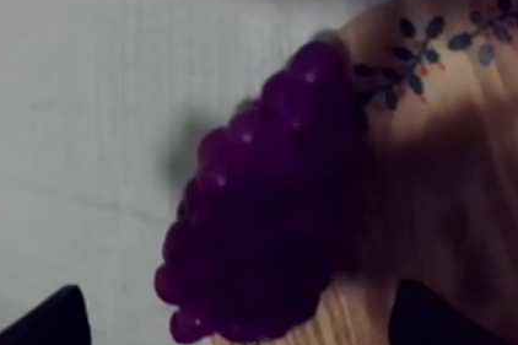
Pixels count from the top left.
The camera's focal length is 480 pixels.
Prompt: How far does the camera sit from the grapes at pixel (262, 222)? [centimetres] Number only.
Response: 15.2

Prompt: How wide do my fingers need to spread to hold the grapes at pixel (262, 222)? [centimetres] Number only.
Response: 6.1

